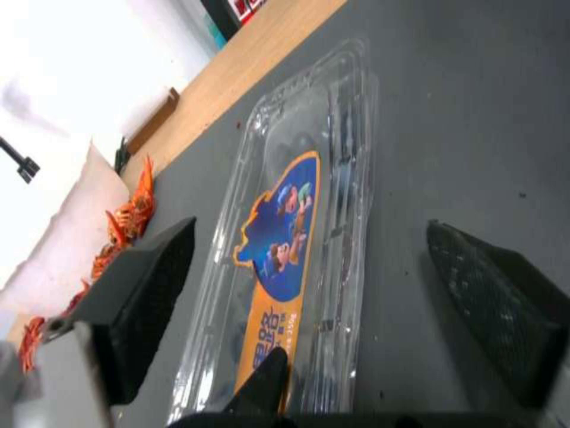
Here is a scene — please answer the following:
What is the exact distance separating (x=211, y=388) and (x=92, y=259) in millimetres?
301

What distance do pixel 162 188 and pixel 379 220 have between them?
1.129 ft

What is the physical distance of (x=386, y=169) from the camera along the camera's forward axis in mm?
178

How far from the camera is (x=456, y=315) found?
0.121 m

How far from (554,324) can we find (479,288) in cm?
2.4

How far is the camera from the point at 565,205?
0.113 metres

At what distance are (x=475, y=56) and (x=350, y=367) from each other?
0.157 meters

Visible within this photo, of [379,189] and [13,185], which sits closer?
[379,189]

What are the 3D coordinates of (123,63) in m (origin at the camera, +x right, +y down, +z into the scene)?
(-0.313, -0.224, 0.557)

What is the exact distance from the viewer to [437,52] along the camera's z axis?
7.65 inches

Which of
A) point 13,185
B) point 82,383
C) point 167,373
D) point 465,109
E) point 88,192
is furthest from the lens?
point 13,185

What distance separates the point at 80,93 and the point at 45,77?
0.226 ft

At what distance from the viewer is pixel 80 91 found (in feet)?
2.041

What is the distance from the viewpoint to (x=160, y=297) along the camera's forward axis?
0.091 metres

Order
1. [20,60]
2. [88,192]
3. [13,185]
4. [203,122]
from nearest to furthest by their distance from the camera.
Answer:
1. [88,192]
2. [203,122]
3. [20,60]
4. [13,185]

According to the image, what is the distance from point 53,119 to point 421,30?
2.599ft

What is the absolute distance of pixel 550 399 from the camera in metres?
0.072

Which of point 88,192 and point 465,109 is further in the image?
point 88,192

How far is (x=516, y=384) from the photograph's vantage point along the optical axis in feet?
0.255

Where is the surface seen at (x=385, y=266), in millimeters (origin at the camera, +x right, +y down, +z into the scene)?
(53, 19, 150)

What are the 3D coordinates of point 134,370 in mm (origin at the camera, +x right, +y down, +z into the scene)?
(-40, 31, 76)

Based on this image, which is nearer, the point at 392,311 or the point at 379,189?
the point at 392,311

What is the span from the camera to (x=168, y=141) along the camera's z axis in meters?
0.520
